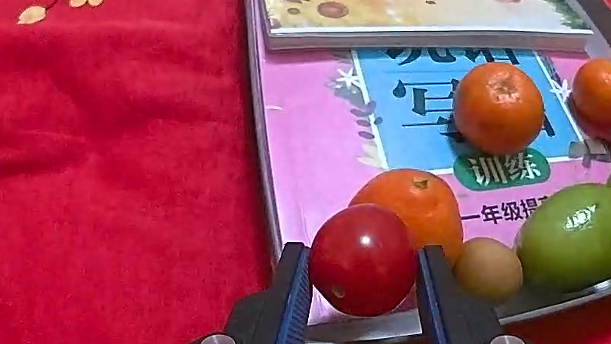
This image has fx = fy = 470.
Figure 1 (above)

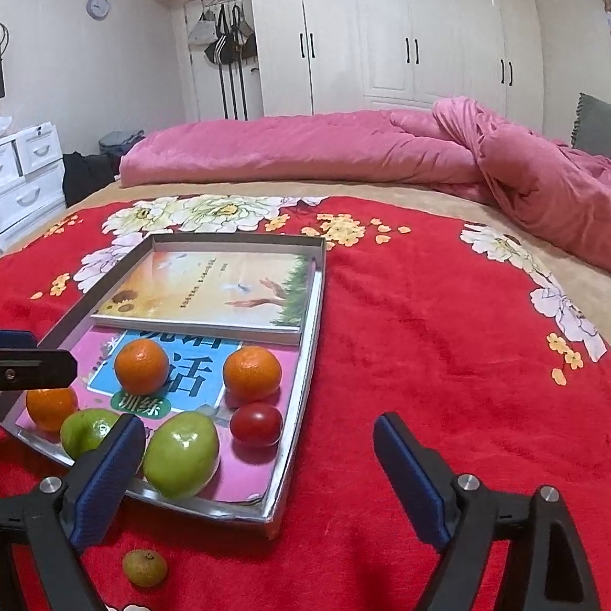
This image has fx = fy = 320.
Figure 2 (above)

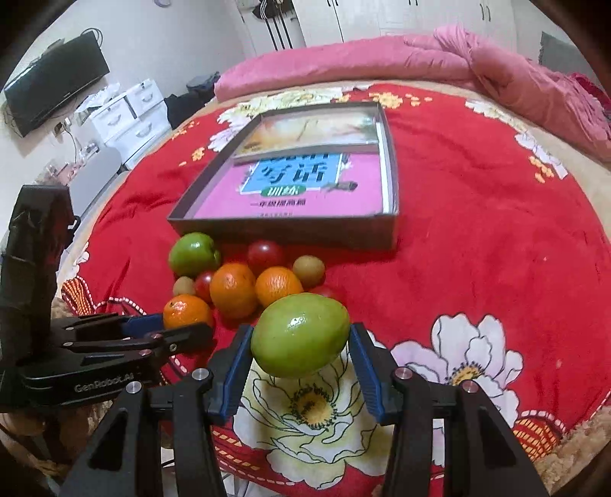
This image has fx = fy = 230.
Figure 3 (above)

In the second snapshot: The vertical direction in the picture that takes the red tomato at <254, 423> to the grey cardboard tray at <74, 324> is up.
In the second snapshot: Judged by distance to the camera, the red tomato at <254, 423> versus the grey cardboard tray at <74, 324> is closer.
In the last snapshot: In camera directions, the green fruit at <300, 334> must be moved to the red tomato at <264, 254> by 3 cm to the left, 4 cm up and 8 cm forward.
